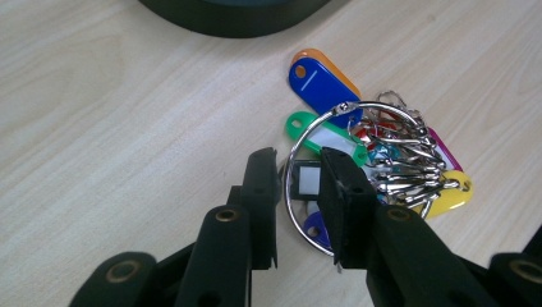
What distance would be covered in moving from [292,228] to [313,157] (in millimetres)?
40

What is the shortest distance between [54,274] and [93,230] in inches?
0.96

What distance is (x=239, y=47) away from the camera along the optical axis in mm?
158

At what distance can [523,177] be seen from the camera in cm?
18.5

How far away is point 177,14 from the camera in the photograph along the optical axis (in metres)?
0.144

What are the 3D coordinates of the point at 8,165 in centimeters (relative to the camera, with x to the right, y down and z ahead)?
(-12.3, 0.6, 12.9)

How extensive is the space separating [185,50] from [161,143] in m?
0.053

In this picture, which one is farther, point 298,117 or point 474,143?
point 474,143

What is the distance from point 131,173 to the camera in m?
0.139

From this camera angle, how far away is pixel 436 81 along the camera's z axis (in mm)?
182

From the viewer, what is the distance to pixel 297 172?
0.146 metres

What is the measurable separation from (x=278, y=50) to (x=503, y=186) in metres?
0.170

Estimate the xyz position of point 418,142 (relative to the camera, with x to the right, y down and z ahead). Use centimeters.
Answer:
(8.2, -0.6, 15.4)

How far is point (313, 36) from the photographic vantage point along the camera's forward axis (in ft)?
0.552

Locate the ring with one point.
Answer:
(352, 106)

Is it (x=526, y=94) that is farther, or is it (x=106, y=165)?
(x=526, y=94)

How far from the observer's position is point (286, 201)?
0.146 m
